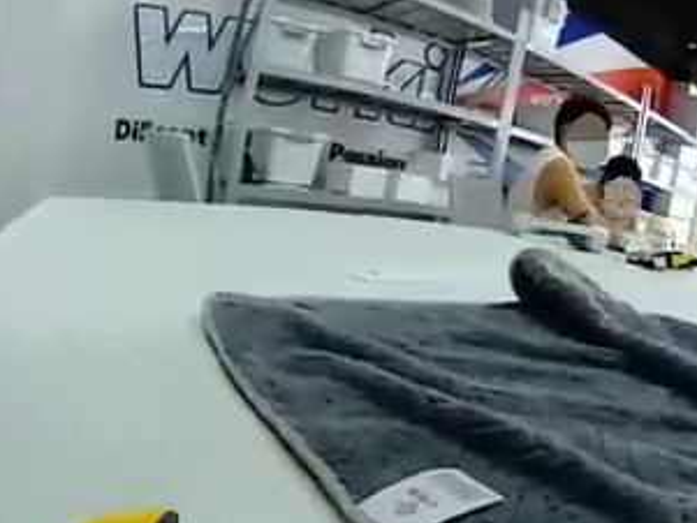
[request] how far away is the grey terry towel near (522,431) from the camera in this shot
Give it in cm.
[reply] 20.6 cm
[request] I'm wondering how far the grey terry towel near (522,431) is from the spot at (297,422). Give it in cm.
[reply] 10.5 cm
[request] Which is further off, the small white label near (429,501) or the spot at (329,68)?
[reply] The spot at (329,68)
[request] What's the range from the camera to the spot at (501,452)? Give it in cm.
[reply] 20.1 cm
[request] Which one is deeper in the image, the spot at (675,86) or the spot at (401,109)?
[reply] The spot at (675,86)
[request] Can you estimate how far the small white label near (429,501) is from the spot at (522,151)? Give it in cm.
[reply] 352.7 cm
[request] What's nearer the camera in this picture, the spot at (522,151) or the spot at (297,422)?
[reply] The spot at (297,422)
